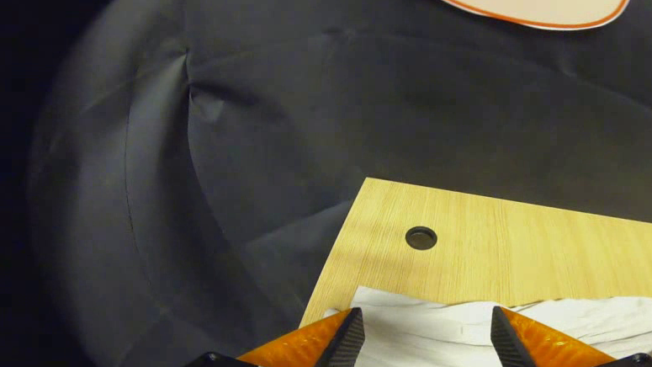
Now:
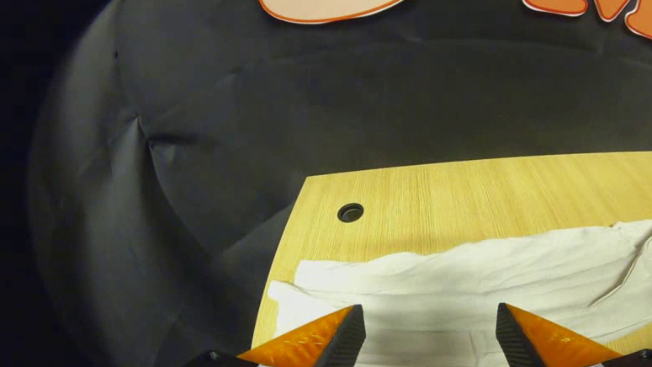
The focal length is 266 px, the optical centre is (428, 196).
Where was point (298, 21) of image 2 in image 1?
[449, 0]
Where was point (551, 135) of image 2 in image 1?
[630, 199]
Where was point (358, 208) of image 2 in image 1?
[430, 234]
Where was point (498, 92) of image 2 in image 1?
[613, 150]
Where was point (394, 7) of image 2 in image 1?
[570, 31]
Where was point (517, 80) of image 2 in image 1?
[634, 144]
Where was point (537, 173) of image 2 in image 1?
[605, 233]
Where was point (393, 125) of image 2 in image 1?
[498, 154]
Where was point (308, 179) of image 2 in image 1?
[368, 181]
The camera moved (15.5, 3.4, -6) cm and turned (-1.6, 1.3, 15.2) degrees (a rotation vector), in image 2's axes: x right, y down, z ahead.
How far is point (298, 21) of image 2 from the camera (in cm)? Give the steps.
In image 1: (449, 0)
Lens distortion: too large to triangulate
Depth ≈ 28.9 cm
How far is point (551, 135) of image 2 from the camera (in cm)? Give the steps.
In image 1: (630, 199)
Lens distortion: too large to triangulate
Depth ≈ 56.0 cm
